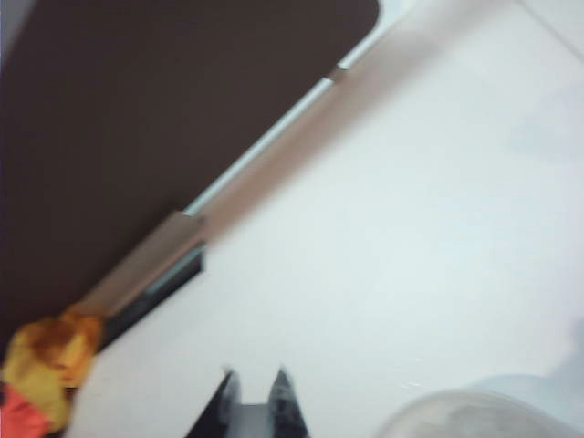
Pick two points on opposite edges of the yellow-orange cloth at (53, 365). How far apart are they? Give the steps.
Real size ≈ 14.8 cm
Edges: (8, 347), (84, 378)
Size in the image = √((84 − 8)² + (378 − 347)²) = 82 px
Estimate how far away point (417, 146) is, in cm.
43.1
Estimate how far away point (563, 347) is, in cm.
27.6
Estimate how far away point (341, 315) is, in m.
0.420
